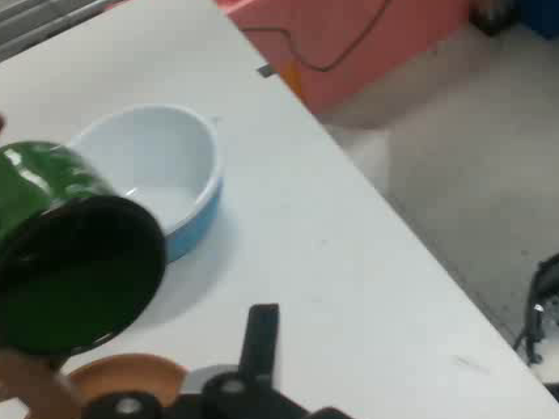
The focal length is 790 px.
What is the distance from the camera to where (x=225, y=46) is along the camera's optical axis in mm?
793

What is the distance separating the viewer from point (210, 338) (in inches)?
23.71

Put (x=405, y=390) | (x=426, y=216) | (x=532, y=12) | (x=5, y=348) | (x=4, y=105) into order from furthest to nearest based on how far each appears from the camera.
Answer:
(x=532, y=12) → (x=426, y=216) → (x=4, y=105) → (x=405, y=390) → (x=5, y=348)

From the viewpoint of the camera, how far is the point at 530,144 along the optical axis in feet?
4.272

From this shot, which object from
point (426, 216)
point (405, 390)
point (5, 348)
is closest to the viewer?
point (5, 348)

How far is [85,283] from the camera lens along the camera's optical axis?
0.418m

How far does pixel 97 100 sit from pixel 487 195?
70.5 centimetres

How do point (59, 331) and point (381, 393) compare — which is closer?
point (59, 331)

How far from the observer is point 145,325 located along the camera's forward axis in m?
0.622

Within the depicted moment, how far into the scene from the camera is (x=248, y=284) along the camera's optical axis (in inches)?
24.50

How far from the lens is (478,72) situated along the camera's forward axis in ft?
4.659

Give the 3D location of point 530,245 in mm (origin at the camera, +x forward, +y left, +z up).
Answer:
(1193, -382, -55)

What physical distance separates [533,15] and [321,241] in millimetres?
989

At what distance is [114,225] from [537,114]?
1079 mm

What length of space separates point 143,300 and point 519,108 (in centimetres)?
108.7

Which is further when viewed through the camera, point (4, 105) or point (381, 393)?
point (4, 105)

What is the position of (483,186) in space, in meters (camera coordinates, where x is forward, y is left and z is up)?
(1.277, -0.333, 0.037)

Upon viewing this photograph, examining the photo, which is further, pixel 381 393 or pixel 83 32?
pixel 83 32

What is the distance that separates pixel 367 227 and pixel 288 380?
5.42 inches

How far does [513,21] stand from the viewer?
1467mm

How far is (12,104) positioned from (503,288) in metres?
0.730

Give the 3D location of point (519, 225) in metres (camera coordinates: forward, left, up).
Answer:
(1.218, -0.372, -0.026)

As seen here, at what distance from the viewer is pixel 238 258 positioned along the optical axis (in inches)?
25.16
